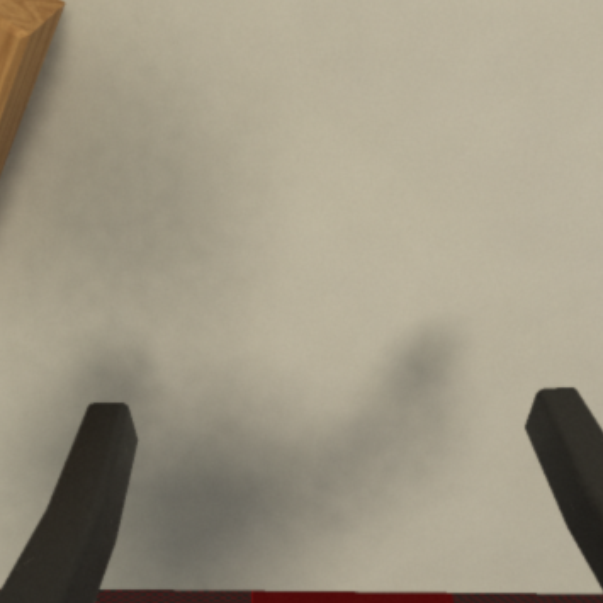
[request] How far are you from pixel 597,267? Measure from the fingertips. (in millimeters)
[reply] 104 millimeters.
[request] How far do I need to slide sideways to line up with pixel 554,97, in millimeters?
[reply] 58 millimeters to the right.
